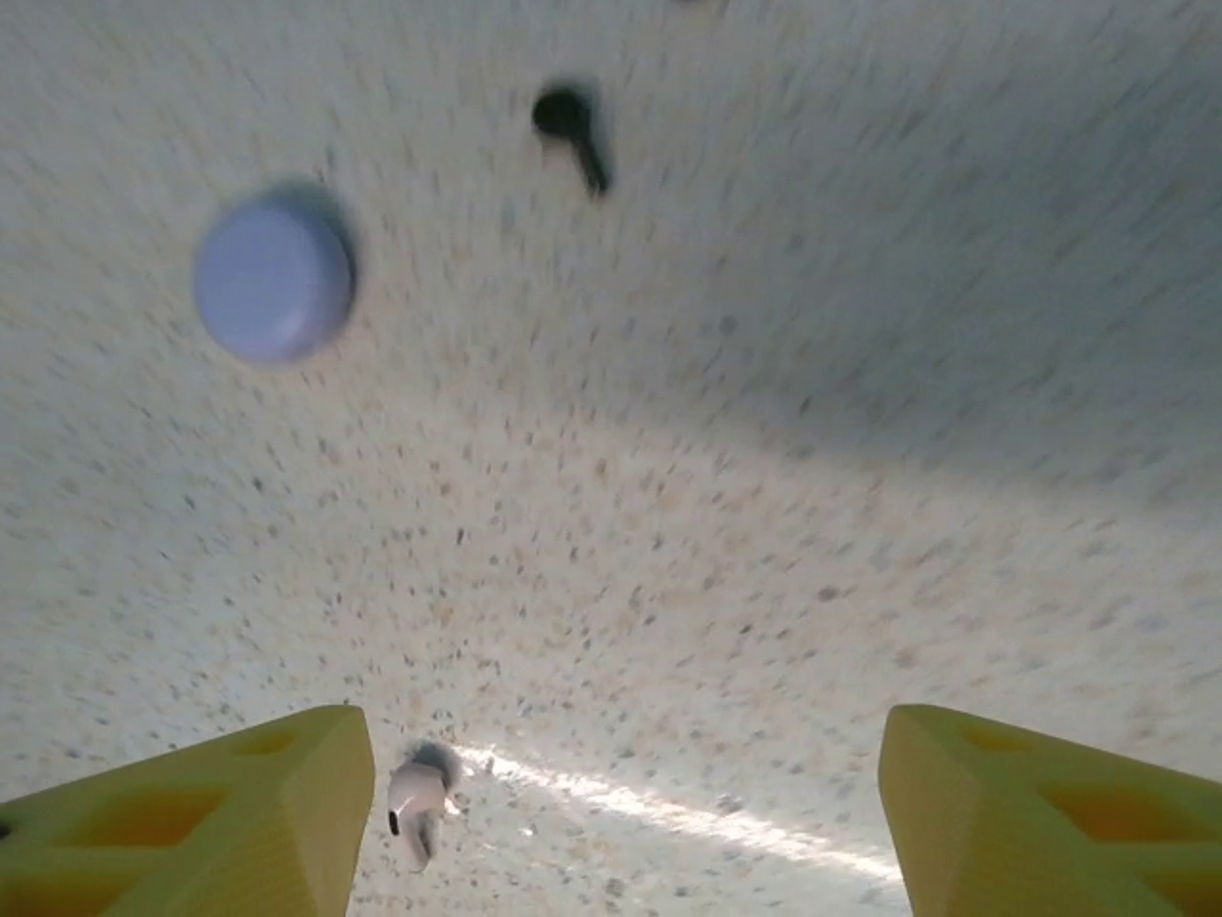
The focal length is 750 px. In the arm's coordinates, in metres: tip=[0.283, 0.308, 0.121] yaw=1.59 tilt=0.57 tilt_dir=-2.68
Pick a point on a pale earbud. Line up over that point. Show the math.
Pale earbud: pixel (415, 799)
Going straight down, the gripper lands at: (733, 614)
Offset right in the picture ≈ -0.090 m
Offset up in the picture ≈ -0.054 m
Picture right, in the arm's axes = (cos(yaw), sin(yaw)) = (cos(1.59), sin(1.59)) = (-0.019, 1.000)
Picture up, in the arm's axes = (-sin(yaw), cos(yaw)) = (-1.000, -0.019)
Move = offset right × picture right + offset up × picture up = -0.090 × (-0.019, 1.000) + (-0.054) × (-1.000, -0.019) = (0.056, -0.089) m
New position = tip + move = (0.283, 0.308) + (0.056, -0.089) = (0.339, 0.219) m
Distance to move = √(0.056² + (-0.089)²) = 0.105 m
Lined up already (within 0.02 m)? 0.105 ≥ 0.02, so no
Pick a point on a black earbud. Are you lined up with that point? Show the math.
Black earbud: pixel (575, 130)
Going straight down, the gripper lands at: (733, 614)
Offset right in the picture ≈ -0.037 m
Offset up in the picture ≈ 0.131 m
Picture right, in the arm's axes = (cos(yaw), sin(yaw)) = (cos(1.59), sin(1.59)) = (-0.019, 1.000)
Picture up, in the arm's axes = (-sin(yaw), cos(yaw)) = (-1.000, -0.019)
Move = offset right × picture right + offset up × picture up = -0.037 × (-0.019, 1.000) + 0.131 × (-1.000, -0.019) = (-0.130, -0.039) m
New position = tip + move = (0.283, 0.308) + (-0.130, -0.039) = (0.153, 0.269) m
Distance to move = √((-0.130)² + (-0.039)²) = 0.136 m
Lined up (within 0.02 m)? 0.136 ≥ 0.02, so no
